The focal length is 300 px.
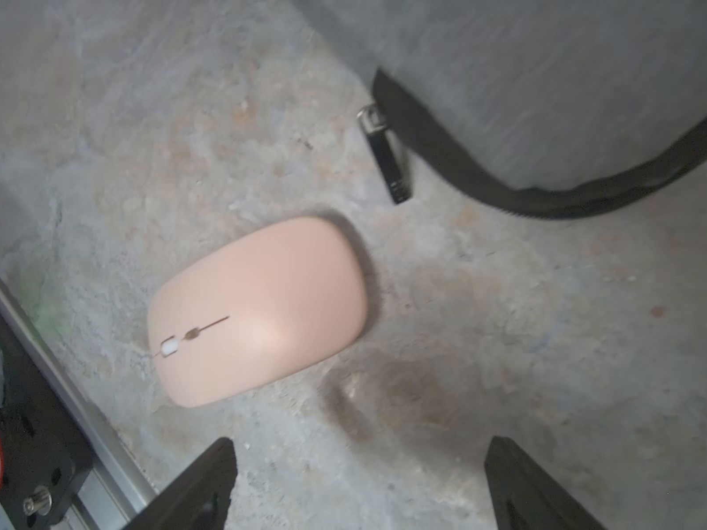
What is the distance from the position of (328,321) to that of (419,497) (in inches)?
3.05

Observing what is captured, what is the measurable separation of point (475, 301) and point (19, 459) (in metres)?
0.27

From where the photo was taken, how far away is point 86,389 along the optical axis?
18.6 cm

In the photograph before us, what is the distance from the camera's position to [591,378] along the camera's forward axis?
101 mm

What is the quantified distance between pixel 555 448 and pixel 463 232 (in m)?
0.08

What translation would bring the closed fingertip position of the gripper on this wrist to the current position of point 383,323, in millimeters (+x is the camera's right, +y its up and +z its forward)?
(8, 29, 31)

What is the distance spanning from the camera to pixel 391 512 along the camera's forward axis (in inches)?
4.80

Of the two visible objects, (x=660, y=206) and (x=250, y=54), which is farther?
(x=250, y=54)

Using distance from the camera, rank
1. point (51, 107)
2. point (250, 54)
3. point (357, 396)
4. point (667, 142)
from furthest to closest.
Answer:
point (51, 107)
point (250, 54)
point (357, 396)
point (667, 142)

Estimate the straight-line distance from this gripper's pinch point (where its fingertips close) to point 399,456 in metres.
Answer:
0.04

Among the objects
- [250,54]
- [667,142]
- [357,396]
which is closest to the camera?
[667,142]

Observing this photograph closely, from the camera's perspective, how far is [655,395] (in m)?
0.10

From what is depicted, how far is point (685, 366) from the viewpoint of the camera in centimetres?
9.2

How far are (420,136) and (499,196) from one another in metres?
0.04

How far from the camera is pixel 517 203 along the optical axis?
104 mm

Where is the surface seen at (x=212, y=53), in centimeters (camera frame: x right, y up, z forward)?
(-7.3, 10.3, 16.1)

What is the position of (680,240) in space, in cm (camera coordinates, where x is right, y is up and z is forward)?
(10.8, 0.8, 9.4)

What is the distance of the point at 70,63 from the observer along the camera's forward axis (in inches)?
7.86

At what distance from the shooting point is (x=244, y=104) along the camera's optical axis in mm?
153

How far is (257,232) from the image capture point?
0.13m

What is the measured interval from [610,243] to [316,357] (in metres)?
0.11

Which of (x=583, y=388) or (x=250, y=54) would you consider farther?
(x=250, y=54)

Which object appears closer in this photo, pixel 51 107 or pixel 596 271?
pixel 596 271

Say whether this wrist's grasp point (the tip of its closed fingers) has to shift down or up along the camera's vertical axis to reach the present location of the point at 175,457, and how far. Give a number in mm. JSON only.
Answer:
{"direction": "down", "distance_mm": 44}

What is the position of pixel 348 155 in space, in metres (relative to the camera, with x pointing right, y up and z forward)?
(-0.002, 0.045, 0.133)

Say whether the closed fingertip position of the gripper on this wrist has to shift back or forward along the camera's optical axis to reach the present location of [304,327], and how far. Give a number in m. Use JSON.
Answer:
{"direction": "forward", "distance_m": 0.024}

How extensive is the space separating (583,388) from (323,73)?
160mm
